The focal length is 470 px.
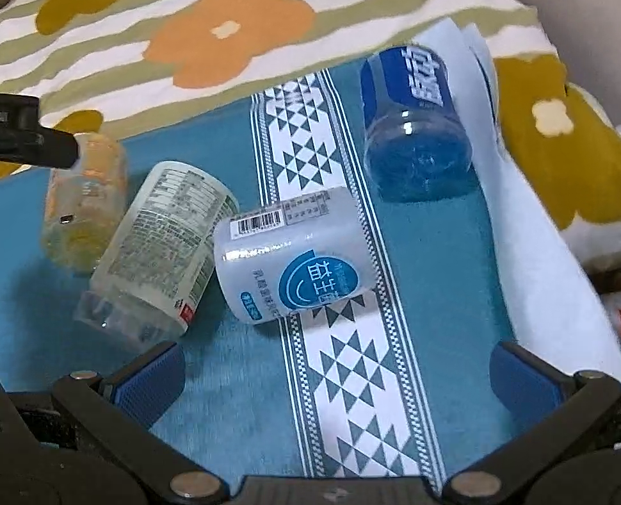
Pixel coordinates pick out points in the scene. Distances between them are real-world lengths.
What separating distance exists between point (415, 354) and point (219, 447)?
0.385 ft

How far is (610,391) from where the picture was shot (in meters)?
0.075

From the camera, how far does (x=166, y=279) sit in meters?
0.238

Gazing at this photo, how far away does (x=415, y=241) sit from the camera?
11.14 inches

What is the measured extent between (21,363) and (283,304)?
20.0 centimetres

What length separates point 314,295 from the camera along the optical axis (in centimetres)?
23.7

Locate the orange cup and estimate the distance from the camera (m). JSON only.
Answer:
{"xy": [83, 207], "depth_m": 0.269}

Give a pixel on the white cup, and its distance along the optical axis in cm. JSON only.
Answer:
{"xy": [157, 252], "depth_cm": 23.9}

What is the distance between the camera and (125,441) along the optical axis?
6.8 centimetres

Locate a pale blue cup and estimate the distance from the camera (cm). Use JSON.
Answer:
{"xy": [291, 256], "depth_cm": 22.6}

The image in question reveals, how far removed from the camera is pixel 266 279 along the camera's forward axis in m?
0.228

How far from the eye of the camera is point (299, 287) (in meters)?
0.232

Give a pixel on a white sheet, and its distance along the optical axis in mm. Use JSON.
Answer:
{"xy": [531, 236], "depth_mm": 216}

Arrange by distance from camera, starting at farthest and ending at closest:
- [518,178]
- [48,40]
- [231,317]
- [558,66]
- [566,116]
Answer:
[48,40] → [558,66] → [566,116] → [231,317] → [518,178]

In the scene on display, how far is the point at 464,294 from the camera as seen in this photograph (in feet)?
0.853

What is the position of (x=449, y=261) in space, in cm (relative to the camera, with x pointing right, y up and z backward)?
(8.1, -0.5, -27.2)

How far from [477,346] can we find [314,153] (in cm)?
17.2

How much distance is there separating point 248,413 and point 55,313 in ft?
0.518

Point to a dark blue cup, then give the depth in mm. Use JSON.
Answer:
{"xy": [412, 124], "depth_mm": 255}

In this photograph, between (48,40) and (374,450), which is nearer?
(374,450)

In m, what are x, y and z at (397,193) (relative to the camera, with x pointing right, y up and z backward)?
(0.054, 0.036, -0.291)

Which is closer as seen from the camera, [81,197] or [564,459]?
[564,459]

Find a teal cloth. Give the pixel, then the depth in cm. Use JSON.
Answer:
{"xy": [422, 249], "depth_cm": 27.9}
